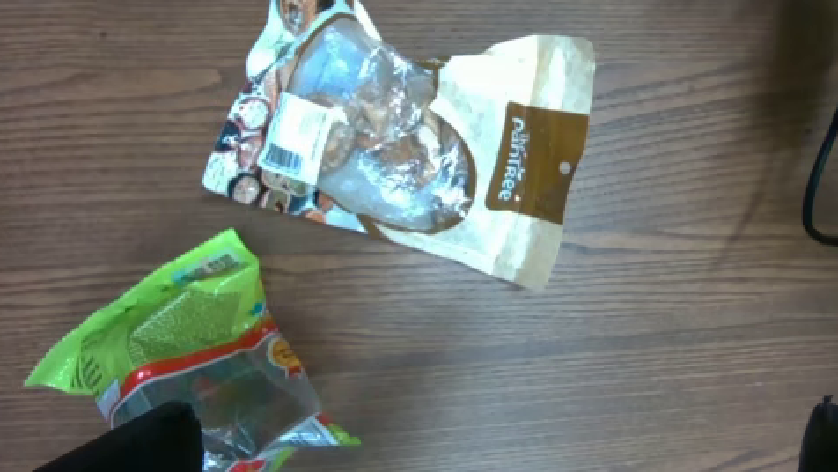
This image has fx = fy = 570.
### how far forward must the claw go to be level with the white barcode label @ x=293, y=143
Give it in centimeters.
26.0

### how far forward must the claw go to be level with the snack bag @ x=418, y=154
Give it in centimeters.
27.1

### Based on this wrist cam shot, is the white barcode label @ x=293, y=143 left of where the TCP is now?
yes

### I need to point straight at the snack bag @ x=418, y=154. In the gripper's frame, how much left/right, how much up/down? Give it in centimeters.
4.7 left, 4.0 down

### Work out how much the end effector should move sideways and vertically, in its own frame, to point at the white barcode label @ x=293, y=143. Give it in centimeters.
12.0 left, 3.0 down

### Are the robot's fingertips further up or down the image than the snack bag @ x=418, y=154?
down

